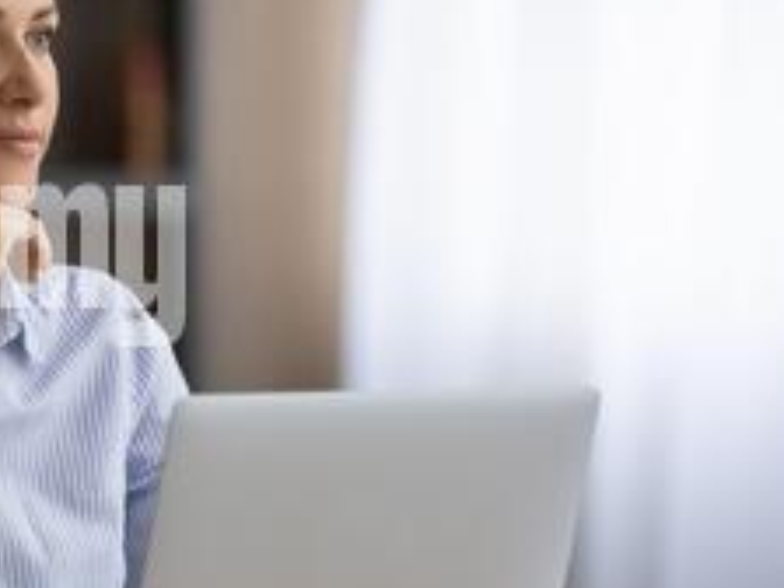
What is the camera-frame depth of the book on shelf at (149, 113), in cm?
992.1
